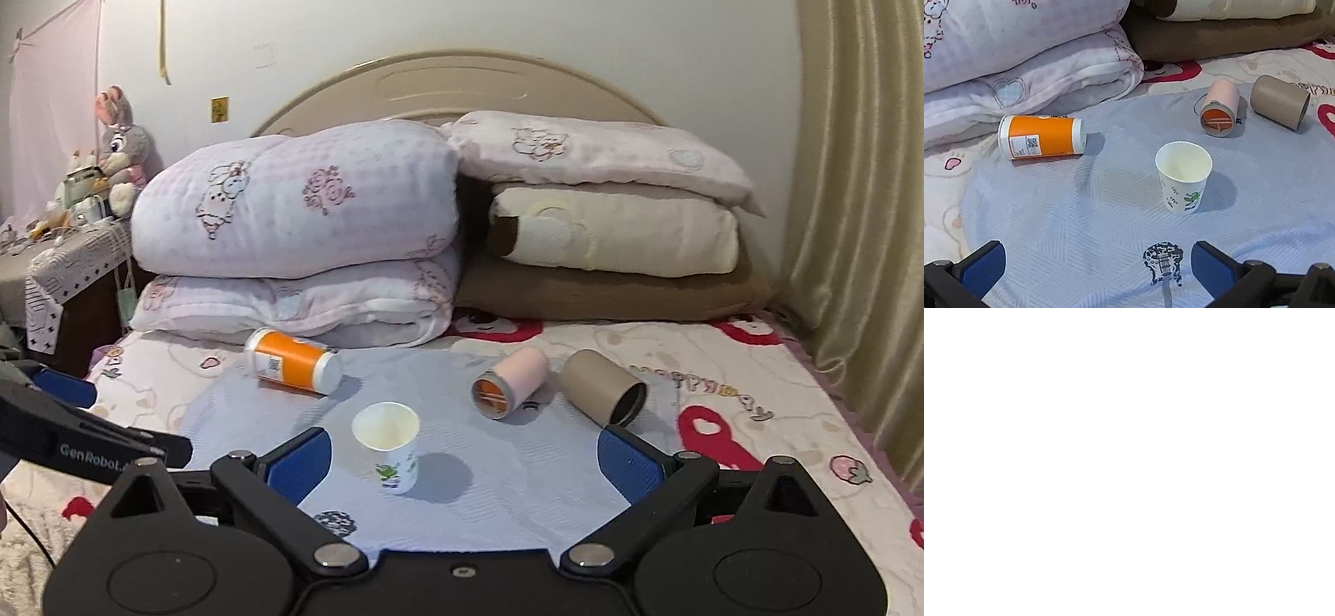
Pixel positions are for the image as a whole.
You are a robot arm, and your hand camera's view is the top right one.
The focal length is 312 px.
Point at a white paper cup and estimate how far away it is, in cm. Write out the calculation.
Position in the image: (1184, 176)
Opposite edges: (1179, 141), (1193, 209)
Apparent size = √((1193 - 1179)² + (209 - 141)²) = 69 px
Physical size ≈ 8.9 cm
Depth = focal length · physical size / apparent size = 312 · 8.9 / 69 = 40.2 cm
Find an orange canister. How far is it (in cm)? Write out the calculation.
Position in the image: (1042, 137)
Opposite edges: (998, 137), (1086, 137)
Apparent size = 1086 - 998 = 88 px
Physical size ≈ 14.3 cm
Depth = focal length · physical size / apparent size = 312 · 14.3 / 88 = 50.7 cm
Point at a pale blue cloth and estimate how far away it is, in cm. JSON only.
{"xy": [1092, 240], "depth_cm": 39.8}
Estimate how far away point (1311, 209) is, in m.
0.357
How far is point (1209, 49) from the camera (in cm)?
67.2
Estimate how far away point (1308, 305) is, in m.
0.061
